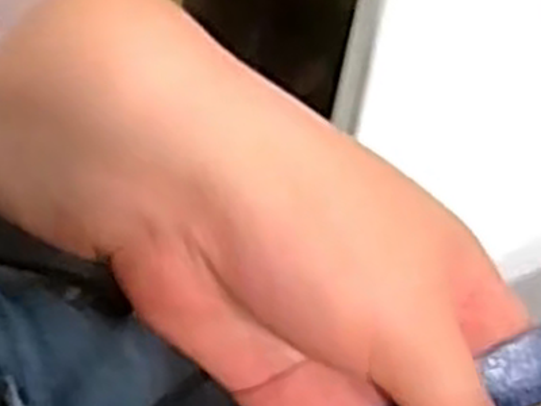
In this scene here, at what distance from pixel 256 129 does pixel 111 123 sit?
3.5cm

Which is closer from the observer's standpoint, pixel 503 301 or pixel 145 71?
pixel 145 71

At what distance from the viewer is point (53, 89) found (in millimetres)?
266

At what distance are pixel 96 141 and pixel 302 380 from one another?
9.1cm

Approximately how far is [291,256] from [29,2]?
0.302ft

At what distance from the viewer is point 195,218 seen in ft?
0.87

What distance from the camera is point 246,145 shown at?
261 millimetres

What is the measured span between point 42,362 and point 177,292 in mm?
241

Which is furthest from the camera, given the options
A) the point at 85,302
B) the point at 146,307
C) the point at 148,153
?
the point at 85,302

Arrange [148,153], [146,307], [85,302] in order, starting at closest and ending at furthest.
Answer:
[148,153] < [146,307] < [85,302]

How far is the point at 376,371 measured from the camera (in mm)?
269

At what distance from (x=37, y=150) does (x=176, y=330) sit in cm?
6.1

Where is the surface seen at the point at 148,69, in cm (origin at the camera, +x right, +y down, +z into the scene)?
(-3.0, -3.3, 26.6)

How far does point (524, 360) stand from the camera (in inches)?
11.74

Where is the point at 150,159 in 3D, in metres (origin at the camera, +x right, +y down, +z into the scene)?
(-0.029, -0.011, 0.262)

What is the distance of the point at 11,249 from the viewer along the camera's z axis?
1.730 ft

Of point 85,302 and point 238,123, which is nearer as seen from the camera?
point 238,123

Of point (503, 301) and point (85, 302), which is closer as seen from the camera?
point (503, 301)

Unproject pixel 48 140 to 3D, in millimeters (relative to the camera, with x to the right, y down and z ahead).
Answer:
(-55, -16, 270)

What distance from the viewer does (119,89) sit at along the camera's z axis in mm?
263

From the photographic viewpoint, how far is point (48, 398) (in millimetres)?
489

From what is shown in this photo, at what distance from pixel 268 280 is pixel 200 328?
0.111 feet

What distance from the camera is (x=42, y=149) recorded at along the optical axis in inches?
10.68
